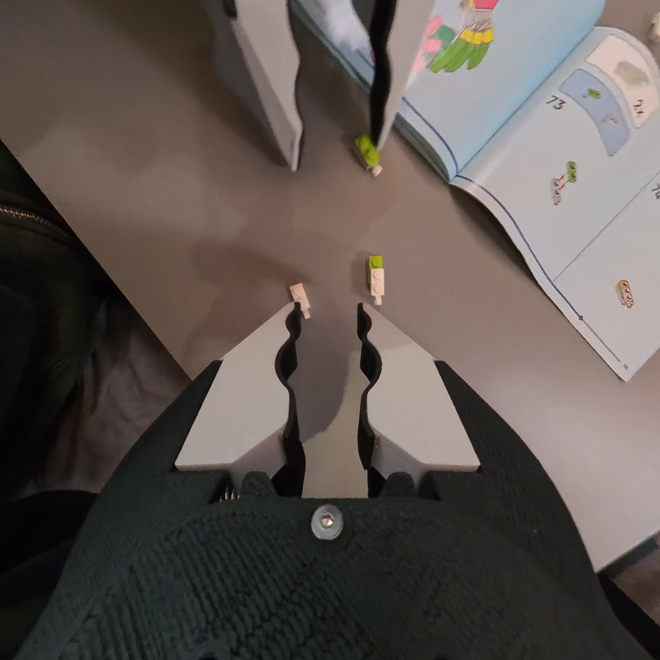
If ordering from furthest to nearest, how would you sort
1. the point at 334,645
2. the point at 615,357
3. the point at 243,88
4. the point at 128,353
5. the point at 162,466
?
the point at 128,353, the point at 615,357, the point at 243,88, the point at 162,466, the point at 334,645

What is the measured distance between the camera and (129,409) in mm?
257

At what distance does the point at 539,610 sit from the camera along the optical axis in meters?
0.040

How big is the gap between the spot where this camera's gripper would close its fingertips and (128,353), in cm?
21.7

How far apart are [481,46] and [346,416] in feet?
0.761

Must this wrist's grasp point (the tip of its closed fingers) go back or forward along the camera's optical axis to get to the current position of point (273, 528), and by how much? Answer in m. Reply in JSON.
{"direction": "back", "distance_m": 0.104}

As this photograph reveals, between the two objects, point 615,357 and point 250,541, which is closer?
point 250,541

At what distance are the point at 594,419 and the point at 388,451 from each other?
228 millimetres

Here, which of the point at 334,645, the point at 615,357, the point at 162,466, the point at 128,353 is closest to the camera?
the point at 334,645

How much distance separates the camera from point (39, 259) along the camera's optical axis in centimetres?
18.1

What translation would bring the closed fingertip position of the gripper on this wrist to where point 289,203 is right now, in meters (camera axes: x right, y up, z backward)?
(-0.024, 0.063, -0.013)

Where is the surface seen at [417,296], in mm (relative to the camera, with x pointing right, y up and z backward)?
(57, 22, -181)

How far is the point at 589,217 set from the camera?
0.182m

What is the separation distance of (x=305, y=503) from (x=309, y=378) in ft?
0.424

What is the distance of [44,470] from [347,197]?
0.350 meters

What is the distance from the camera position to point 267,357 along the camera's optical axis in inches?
3.78

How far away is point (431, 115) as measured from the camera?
0.517 ft

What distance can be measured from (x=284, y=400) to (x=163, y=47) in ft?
0.664

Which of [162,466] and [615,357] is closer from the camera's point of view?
[162,466]

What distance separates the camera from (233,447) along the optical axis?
67 mm

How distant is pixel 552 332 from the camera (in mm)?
192

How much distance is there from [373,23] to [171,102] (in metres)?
0.113

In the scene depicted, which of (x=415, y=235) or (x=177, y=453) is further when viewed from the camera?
(x=415, y=235)

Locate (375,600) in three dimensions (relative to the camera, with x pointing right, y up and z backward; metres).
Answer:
(0.007, -0.040, -0.041)

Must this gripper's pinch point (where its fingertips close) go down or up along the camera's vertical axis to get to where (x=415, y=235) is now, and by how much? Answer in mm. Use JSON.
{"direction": "up", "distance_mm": 46}

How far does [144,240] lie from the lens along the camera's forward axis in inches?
6.39

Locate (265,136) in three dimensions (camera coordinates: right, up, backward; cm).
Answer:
(-3.7, 11.2, -16.1)
